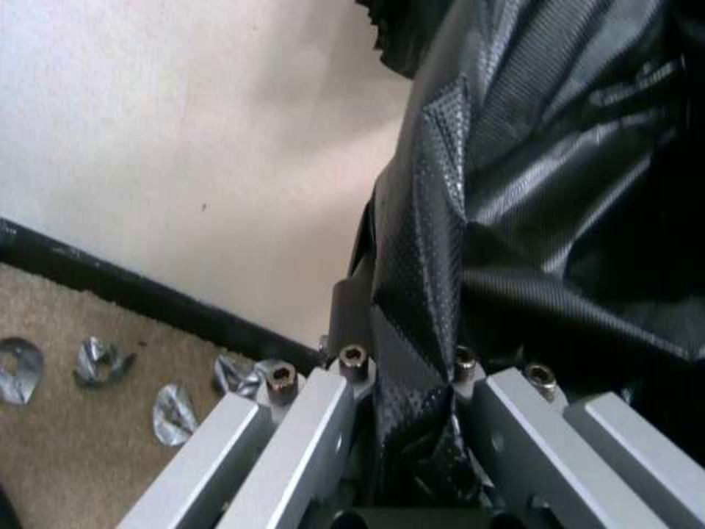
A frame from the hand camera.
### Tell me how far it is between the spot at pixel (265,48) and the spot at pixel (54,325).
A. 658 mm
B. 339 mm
B

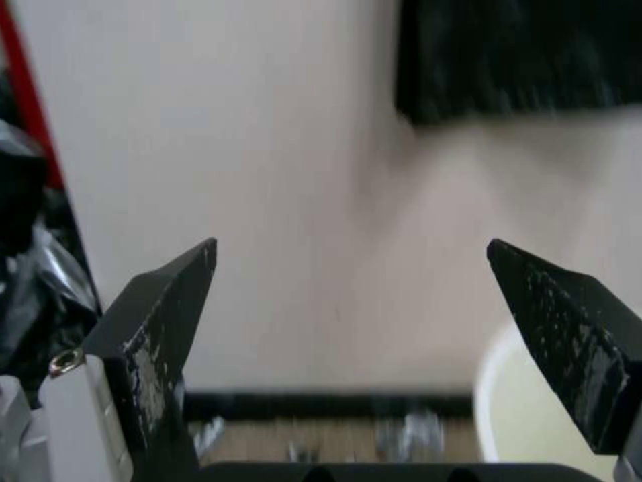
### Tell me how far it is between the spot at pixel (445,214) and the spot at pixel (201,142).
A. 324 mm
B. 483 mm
A

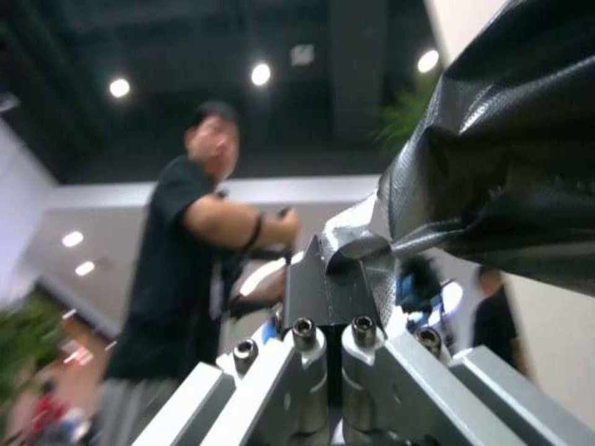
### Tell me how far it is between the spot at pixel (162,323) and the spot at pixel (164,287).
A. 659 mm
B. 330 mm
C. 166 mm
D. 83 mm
D

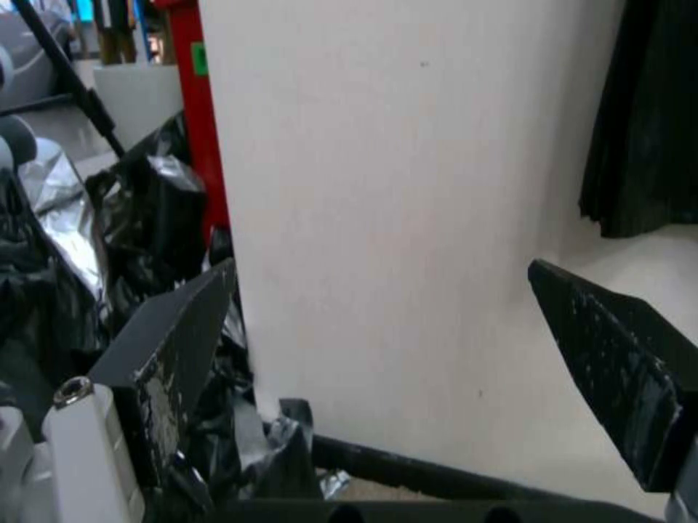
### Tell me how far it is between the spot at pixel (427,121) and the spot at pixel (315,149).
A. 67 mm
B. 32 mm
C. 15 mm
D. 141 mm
D

